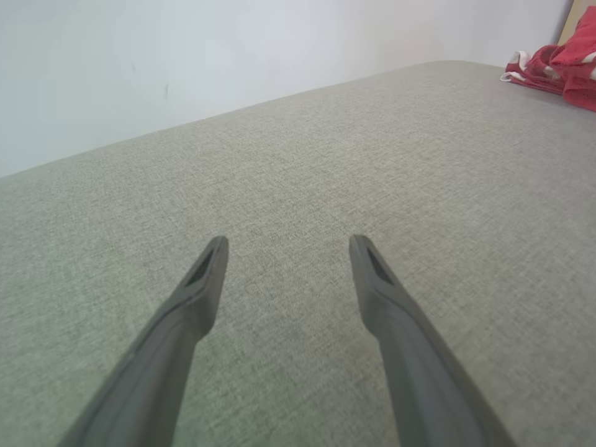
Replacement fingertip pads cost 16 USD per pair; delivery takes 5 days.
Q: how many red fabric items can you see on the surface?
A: Just one
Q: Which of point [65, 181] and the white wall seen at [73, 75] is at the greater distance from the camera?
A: the white wall seen at [73, 75]
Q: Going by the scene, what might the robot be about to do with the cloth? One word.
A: Unclear
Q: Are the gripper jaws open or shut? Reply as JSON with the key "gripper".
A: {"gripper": "open"}
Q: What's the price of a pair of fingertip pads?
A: 16 USD
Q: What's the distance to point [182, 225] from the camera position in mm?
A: approx. 155 millimeters
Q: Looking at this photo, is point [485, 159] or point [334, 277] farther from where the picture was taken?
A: point [485, 159]
